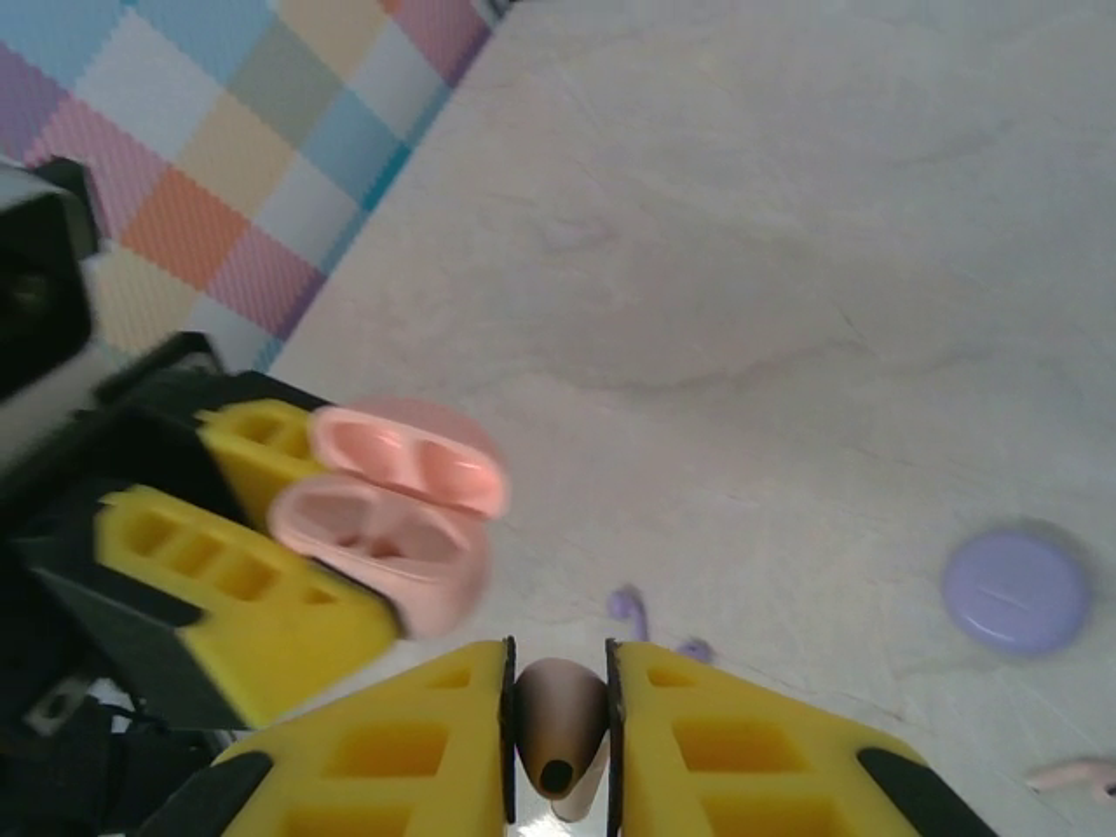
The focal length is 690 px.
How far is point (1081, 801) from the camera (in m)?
0.249
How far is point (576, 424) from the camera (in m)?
0.451
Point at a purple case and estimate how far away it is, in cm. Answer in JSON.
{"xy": [1017, 592], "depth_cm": 26.7}
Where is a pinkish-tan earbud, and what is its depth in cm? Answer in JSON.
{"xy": [558, 707], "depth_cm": 8.2}
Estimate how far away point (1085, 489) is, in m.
0.286
